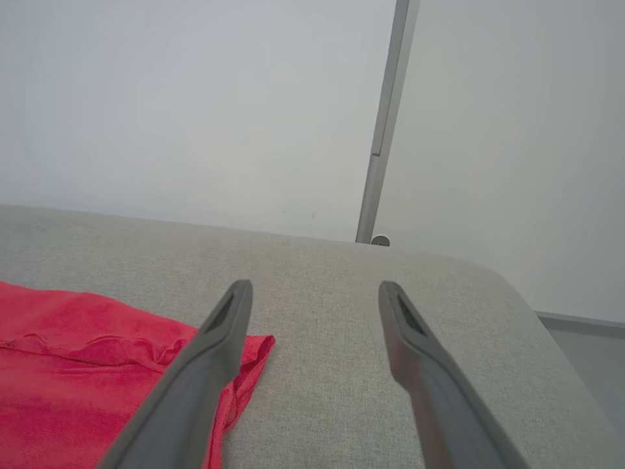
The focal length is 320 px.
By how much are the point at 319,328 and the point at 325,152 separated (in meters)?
0.420

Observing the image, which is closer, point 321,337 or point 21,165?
point 321,337

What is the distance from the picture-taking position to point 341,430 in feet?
0.749

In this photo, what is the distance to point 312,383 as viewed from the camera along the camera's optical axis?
259mm

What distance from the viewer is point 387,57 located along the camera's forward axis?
569 mm

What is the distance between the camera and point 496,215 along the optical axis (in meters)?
0.710

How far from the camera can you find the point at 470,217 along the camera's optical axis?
0.718 meters

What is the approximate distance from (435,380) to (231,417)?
20.5cm

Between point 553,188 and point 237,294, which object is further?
point 553,188

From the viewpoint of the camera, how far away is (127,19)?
57.6 centimetres

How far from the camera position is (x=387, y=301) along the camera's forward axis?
9.9 cm

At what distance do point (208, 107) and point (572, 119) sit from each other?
27.40 inches

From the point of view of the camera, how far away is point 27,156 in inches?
28.18

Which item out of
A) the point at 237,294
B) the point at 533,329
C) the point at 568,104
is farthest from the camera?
the point at 568,104

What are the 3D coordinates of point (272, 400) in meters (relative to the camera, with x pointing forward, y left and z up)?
(0.243, 0.032, -0.131)

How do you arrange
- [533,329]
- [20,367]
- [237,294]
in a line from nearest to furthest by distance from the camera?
[237,294] < [20,367] < [533,329]

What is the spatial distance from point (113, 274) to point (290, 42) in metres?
0.470

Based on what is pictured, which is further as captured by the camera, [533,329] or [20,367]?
[533,329]

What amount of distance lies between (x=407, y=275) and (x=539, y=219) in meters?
0.471

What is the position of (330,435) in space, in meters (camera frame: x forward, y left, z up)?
(0.224, -0.013, -0.148)

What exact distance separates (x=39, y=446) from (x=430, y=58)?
721mm

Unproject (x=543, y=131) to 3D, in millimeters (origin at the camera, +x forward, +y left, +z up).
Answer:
(626, -447, 200)

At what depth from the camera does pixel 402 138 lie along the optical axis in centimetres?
65.8
